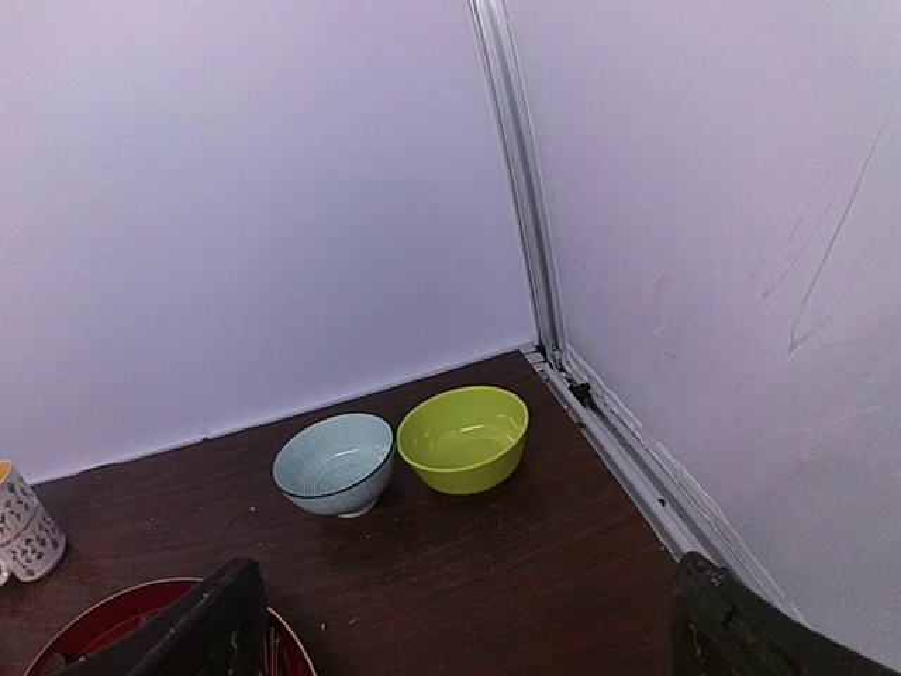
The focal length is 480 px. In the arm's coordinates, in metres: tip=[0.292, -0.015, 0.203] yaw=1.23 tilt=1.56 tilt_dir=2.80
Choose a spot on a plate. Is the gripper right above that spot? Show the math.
Plate: pixel (117, 616)
Where the gripper would land: below the picture
Offset right in the picture ≈ -0.344 m
Offset up in the picture ≈ 0.101 m
Picture right, in the arm's axes = (cos(yaw), sin(yaw)) = (cos(1.23), sin(1.23)) = (0.334, 0.942)
Picture up, in the arm's axes = (-sin(yaw), cos(yaw)) = (-0.942, 0.334)
Move = offset right · picture right + offset up · picture up = -0.344 · (0.334, 0.942) + 0.101 · (-0.942, 0.334) = (-0.210, -0.290) m
Goal = tip + move = (0.292, -0.015) + (-0.210, -0.290) = (0.082, -0.305) m
Distance to move = √((-0.210)² + (-0.290)²) = 0.358 m
Lined up (within 0.02 m)? 0.358 ≥ 0.02, so no
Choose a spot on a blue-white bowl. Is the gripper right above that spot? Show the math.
Blue-white bowl: pixel (332, 471)
Where the gripper would land: below the picture
Offset right in the picture ≈ -0.158 m
Offset up in the picture ≈ 0.266 m
Picture right, in the arm's axes = (cos(yaw), sin(yaw)) = (cos(1.23), sin(1.23)) = (0.334, 0.942)
Picture up, in the arm's axes = (-sin(yaw), cos(yaw)) = (-0.942, 0.334)
Move = offset right · picture right + offset up · picture up = -0.158 · (0.334, 0.942) + 0.266 · (-0.942, 0.334) = (-0.303, -0.060) m
Goal = tip + move = (0.292, -0.015) + (-0.303, -0.060) = (-0.011, -0.075) m
Distance to move = √((-0.303)² + (-0.060)²) = 0.309 m
Lined up (within 0.02 m)? 0.309 ≥ 0.02, so no
